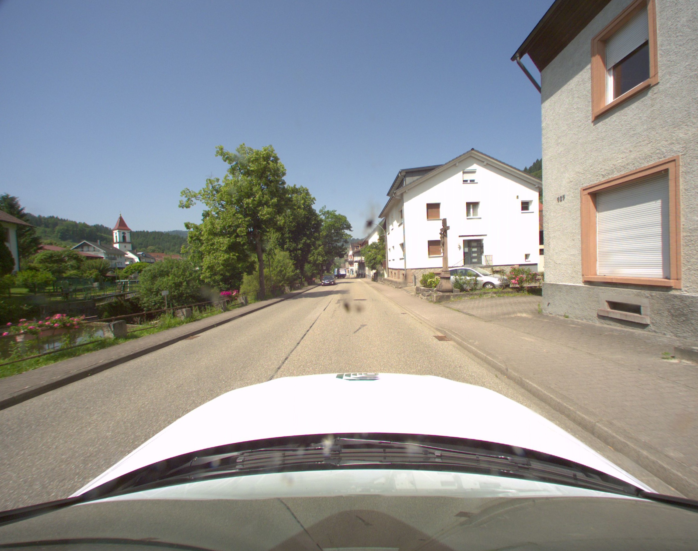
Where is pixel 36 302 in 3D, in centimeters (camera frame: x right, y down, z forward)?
(-2526, 223, 2078)

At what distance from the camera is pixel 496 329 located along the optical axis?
613cm

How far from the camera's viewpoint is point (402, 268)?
23.0 m

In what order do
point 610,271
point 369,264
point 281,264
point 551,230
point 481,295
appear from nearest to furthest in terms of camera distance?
point 610,271
point 551,230
point 481,295
point 281,264
point 369,264

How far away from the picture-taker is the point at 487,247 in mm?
21208

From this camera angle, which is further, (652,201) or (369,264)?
(369,264)

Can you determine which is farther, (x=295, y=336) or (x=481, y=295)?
(x=481, y=295)

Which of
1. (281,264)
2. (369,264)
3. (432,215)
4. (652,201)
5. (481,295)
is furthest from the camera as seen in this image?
(369,264)

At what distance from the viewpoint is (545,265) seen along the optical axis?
7529 mm

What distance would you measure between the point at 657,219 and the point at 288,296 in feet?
62.2

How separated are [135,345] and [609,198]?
1139cm

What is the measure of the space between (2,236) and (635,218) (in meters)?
34.8

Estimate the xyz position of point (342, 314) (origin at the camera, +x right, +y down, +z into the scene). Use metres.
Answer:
(-0.45, 1.55, 10.03)

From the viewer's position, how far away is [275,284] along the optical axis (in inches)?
981

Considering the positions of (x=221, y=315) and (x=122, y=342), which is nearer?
(x=122, y=342)

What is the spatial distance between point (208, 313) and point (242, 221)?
6.10 metres

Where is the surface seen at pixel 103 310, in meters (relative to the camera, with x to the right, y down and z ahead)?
(-21.45, 3.11, 22.32)

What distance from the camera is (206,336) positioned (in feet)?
24.5

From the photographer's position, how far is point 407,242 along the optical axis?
21.1 metres

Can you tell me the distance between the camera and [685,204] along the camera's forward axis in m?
4.37

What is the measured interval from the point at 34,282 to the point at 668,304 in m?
37.5

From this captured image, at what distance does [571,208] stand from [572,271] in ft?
5.11

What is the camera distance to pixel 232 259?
15.2 m
